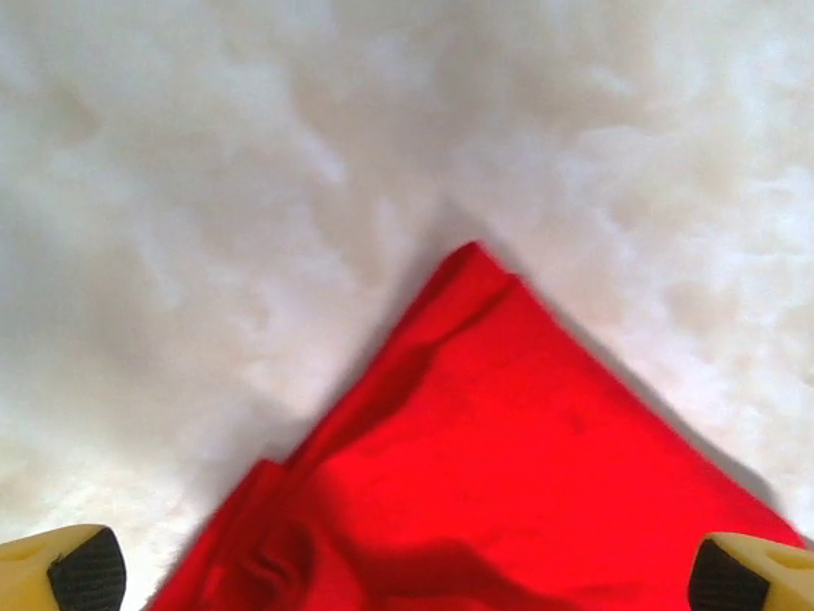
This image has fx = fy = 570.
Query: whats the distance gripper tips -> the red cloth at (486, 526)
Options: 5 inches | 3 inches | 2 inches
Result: 3 inches
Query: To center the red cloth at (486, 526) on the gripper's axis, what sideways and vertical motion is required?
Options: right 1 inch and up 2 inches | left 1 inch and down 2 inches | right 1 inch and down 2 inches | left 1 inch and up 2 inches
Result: right 1 inch and down 2 inches
